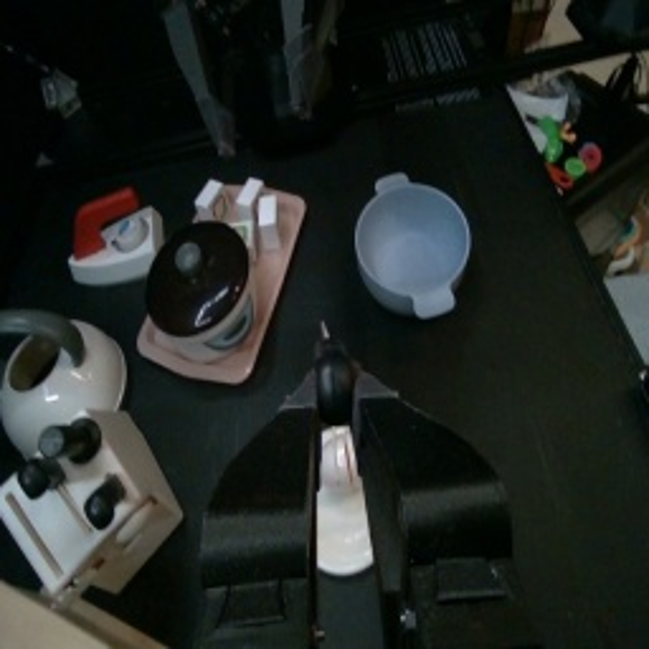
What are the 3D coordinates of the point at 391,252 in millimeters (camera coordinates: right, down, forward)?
(89, -68, 474)

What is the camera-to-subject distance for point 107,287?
51.6 centimetres

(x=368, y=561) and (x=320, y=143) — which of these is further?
(x=320, y=143)

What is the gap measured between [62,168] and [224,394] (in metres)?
0.434

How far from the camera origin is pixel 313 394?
12.1 cm

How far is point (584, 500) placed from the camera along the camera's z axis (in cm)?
34.1

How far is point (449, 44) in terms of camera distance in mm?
671

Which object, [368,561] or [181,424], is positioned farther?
[181,424]

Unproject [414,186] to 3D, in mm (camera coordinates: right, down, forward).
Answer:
(112, -123, 455)

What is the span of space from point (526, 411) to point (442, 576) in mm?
359

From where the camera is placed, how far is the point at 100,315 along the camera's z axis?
1.629 ft

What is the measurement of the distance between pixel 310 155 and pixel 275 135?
0.185 feet

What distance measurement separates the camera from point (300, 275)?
1.600 feet

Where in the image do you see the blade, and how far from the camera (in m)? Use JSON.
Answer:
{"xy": [338, 495], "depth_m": 0.355}

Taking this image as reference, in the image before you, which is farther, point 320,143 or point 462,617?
point 320,143

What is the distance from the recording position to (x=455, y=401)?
1.294 ft

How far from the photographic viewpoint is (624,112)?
792 mm

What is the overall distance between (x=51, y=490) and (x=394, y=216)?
38.6 centimetres
